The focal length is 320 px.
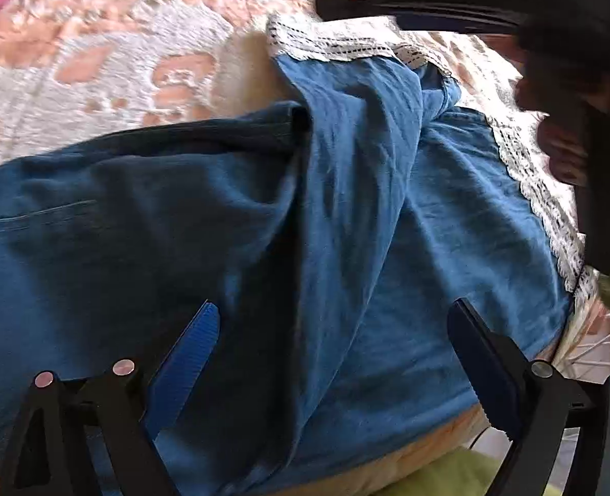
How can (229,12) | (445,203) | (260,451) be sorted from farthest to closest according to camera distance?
1. (229,12)
2. (445,203)
3. (260,451)

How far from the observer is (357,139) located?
160mm

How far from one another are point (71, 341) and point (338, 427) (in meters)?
0.126

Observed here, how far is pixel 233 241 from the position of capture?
0.392 feet

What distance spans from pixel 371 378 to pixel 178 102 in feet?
0.659

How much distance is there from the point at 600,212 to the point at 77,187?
0.810 ft

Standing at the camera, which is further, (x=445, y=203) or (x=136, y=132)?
(x=445, y=203)

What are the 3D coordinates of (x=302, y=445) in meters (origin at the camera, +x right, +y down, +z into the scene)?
(-0.003, 0.091, 0.124)

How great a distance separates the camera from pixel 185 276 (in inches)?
4.55

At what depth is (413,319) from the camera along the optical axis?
158 mm

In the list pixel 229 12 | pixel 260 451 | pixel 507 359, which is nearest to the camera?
pixel 507 359

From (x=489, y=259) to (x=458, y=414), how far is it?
0.104 m

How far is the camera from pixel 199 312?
0.098 metres

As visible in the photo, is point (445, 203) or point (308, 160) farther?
point (445, 203)

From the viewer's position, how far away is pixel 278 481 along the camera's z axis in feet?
0.368

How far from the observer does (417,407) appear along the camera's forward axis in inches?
5.70

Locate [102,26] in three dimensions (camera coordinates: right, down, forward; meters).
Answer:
(-0.200, -0.200, 0.196)

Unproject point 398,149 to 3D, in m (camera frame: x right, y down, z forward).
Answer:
(0.052, -0.055, 0.164)

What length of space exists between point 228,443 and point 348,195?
12.7 centimetres

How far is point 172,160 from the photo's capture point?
127mm

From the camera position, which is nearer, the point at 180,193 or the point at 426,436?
the point at 180,193

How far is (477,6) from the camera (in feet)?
0.214

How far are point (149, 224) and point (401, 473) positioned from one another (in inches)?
8.03
